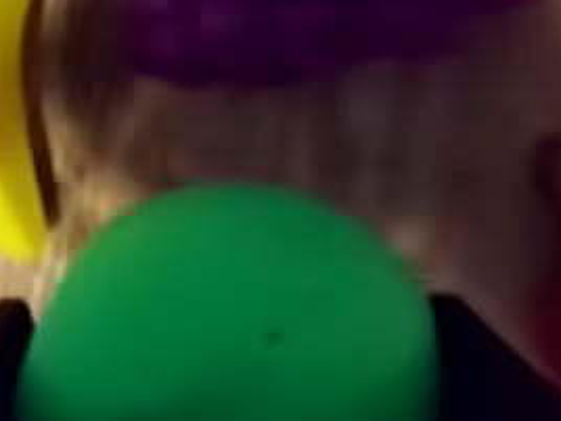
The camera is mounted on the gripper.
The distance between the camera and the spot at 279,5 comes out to 14.1 centimeters.
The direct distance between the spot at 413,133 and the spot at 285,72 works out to 4.6 centimeters.
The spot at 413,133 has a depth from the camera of 19.0 centimeters.
